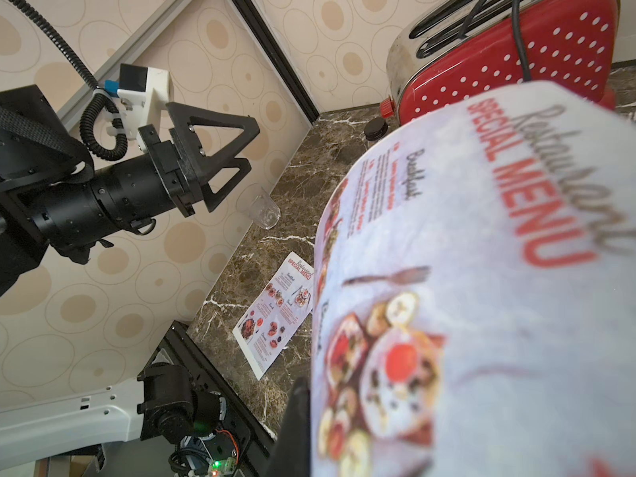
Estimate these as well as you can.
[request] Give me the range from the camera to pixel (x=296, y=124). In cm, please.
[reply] About 89 cm from the camera.
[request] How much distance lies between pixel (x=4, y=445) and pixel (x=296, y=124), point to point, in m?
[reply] ~0.88 m
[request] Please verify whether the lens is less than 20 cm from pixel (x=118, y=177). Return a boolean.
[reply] False
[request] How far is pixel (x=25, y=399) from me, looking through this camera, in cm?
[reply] It's about 53 cm away.
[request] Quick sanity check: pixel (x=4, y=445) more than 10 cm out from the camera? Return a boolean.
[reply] True
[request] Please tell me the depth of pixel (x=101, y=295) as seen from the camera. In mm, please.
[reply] About 589 mm from the camera.
